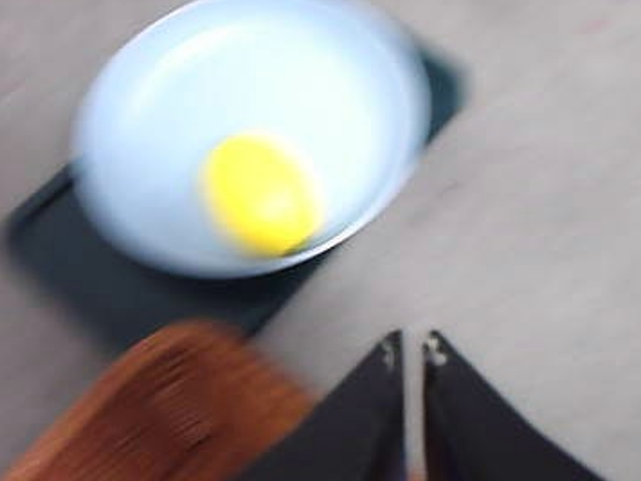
(1) gripper aperture needed for the lemon?
(1) 0.075 m (2) 0.154 m
Solution: 1
(2) How far is the lemon from where the picture was taken?
(1) 0.084 m (2) 0.255 m (3) 0.444 m (4) 0.147 m
Solution: 3
